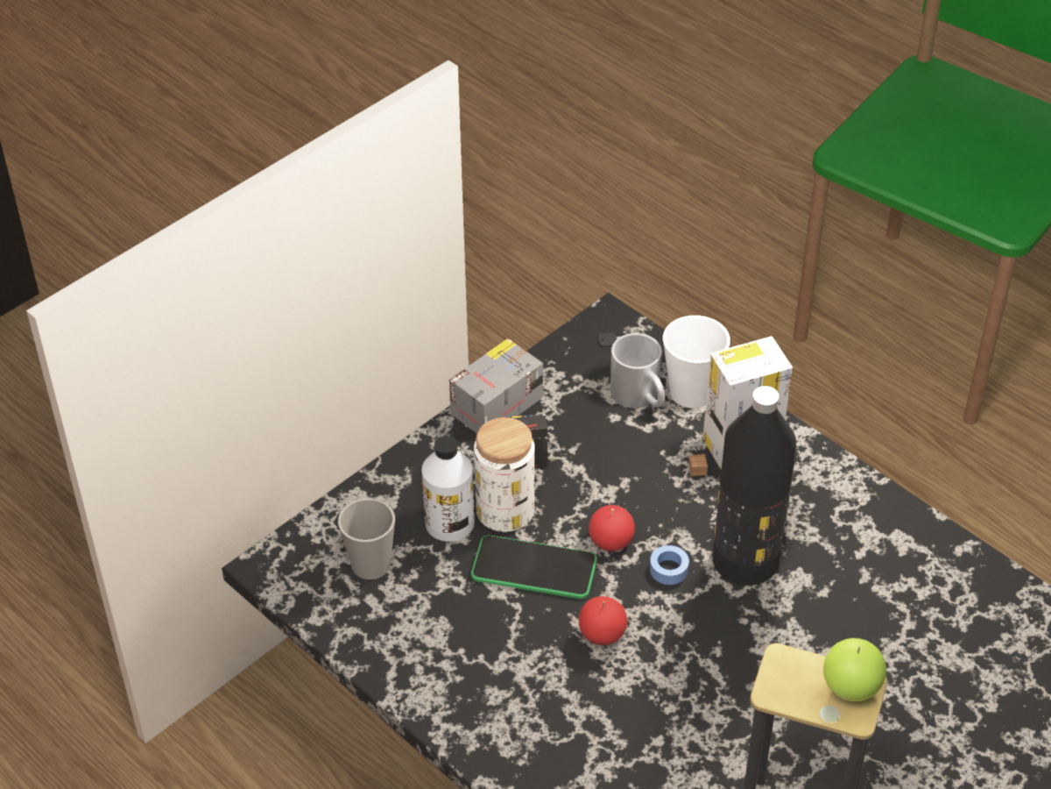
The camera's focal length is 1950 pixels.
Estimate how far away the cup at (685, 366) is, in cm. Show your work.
Physical size ~ 12.3 cm
Edge pixels: (672, 399), (705, 317)
Apparent size = sqrt((705 - 672)**2 + (399 - 317)**2) = 88 px
Distance = focal length * physical size / apparent size = 1950 * 12.3 / 88 = 272.6 cm
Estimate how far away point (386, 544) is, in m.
2.490
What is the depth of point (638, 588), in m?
2.523
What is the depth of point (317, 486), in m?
3.219
